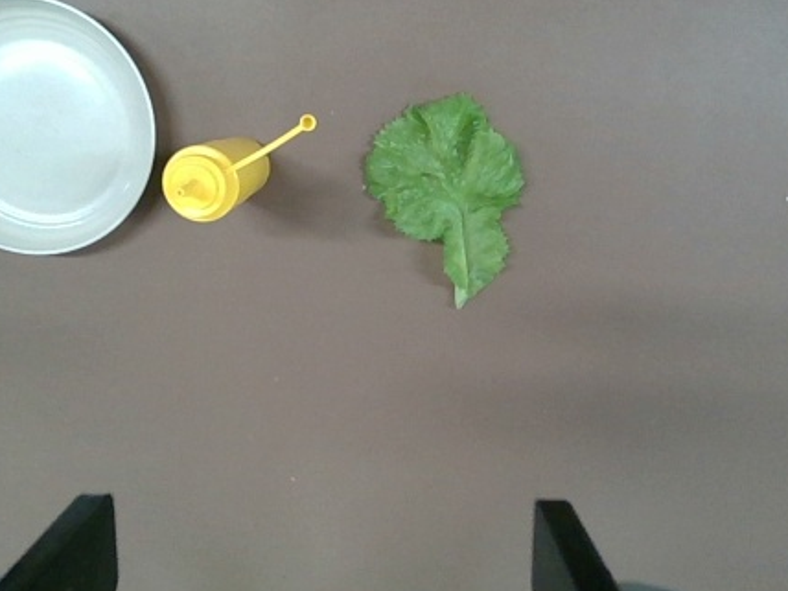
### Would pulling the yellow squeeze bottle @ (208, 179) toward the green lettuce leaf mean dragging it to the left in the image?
no

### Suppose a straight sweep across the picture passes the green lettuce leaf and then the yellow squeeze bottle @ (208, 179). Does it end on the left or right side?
left

